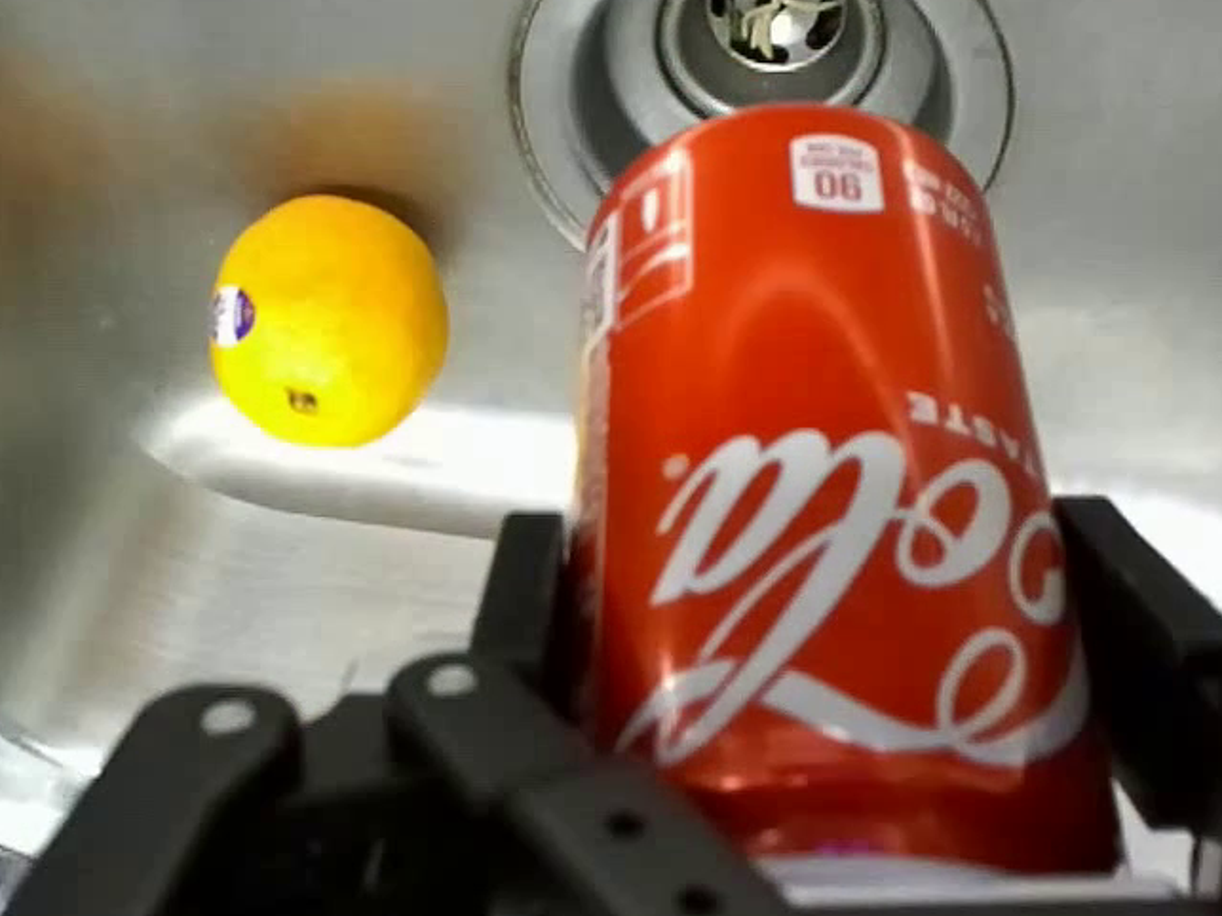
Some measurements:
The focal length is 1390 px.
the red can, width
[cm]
5.0

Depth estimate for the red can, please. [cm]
14.6

